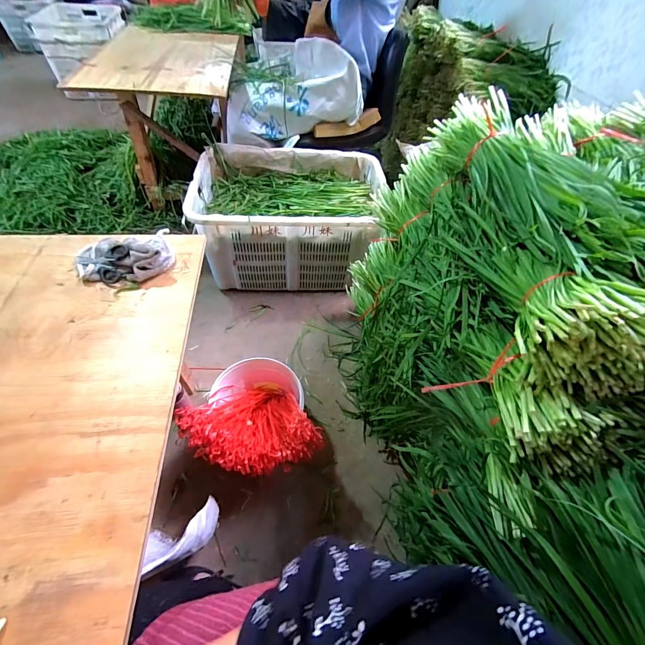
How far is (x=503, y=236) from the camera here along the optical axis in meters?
0.521

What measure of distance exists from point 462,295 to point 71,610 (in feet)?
2.036

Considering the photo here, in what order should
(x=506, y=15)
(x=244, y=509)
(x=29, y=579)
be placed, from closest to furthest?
(x=29, y=579)
(x=244, y=509)
(x=506, y=15)

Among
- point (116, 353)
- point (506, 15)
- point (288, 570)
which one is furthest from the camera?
point (506, 15)

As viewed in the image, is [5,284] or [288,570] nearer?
[288,570]

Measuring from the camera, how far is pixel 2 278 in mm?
611

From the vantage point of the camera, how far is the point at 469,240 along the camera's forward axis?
1.889 ft

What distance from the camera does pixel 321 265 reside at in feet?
4.114

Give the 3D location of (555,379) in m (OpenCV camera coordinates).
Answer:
(0.256, 0.062, 0.363)

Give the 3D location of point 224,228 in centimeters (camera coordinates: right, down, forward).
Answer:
(-31.7, -30.3, 106.8)

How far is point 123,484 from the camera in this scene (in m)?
0.403

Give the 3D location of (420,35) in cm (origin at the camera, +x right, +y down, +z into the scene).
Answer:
(49.3, -143.7, 165.9)

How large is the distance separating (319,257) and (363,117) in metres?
0.626

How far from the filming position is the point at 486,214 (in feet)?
1.803

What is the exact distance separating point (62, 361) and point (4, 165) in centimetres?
197.7

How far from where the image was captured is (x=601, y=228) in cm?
41.1

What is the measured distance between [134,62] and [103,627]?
4.961ft

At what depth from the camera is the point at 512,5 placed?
5.407 feet

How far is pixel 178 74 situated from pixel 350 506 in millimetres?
1421

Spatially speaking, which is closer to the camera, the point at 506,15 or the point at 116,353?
the point at 116,353

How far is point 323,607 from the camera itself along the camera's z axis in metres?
0.238

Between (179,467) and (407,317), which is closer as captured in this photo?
(407,317)

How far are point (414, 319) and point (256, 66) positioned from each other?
1.408m
